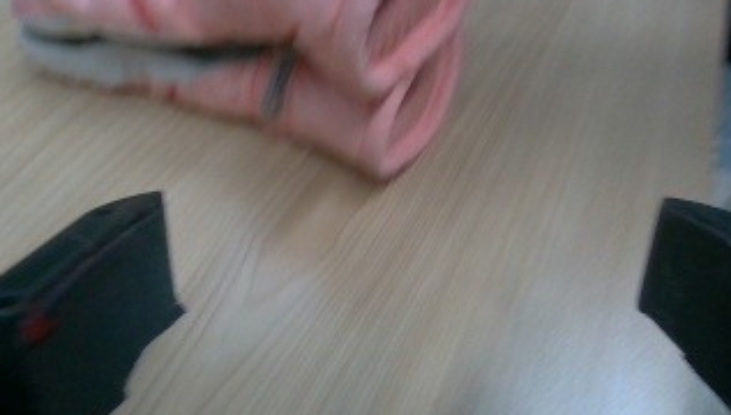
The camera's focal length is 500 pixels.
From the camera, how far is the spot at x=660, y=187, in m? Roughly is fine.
0.20 m
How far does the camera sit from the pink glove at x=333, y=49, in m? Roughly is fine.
0.16 m
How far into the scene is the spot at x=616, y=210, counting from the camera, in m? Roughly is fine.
0.19 m
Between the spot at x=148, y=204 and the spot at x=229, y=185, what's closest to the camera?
the spot at x=148, y=204
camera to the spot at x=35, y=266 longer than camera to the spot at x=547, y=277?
nope
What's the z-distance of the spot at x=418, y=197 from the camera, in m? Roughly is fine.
0.19 m
